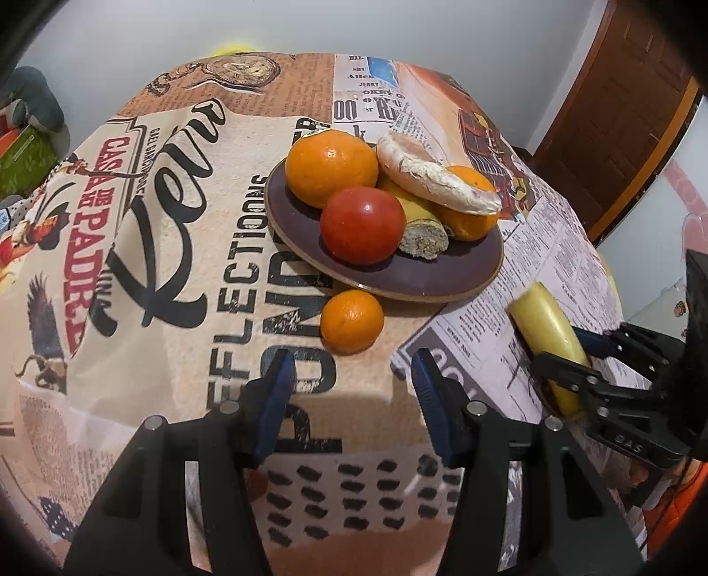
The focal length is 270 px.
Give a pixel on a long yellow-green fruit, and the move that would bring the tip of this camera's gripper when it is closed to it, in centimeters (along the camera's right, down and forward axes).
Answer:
(548, 337), offset (13.4, 0.1, 2.0)

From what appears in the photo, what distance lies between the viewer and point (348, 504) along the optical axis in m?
0.101

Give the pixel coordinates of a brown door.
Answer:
[619, 110]

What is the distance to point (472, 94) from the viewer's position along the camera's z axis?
1.209 metres

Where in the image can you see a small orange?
(352, 320)

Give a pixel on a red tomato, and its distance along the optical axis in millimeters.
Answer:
[363, 223], 141 millimeters

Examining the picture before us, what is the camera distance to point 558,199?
0.993ft

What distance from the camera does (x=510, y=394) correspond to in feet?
0.478

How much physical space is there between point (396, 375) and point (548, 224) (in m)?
0.265

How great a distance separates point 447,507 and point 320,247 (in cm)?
16.8

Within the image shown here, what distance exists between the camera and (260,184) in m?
0.207

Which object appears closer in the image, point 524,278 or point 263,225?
point 263,225

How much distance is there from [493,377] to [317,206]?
163 mm

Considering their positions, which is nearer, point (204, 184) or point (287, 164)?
point (287, 164)

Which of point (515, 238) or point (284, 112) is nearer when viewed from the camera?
point (515, 238)

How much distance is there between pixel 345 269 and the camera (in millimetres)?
154

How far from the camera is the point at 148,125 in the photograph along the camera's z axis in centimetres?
21.4

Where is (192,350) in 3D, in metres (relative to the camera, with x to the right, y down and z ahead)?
(-0.091, 0.036, 0.130)

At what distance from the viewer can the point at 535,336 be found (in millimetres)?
158

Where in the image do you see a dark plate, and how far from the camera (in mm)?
[441,284], 168 mm

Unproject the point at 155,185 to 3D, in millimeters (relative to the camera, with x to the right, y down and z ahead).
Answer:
(-156, -78, 159)

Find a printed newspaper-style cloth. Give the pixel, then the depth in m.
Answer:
(155,265), 0.148 m

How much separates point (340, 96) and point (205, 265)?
31.9 centimetres
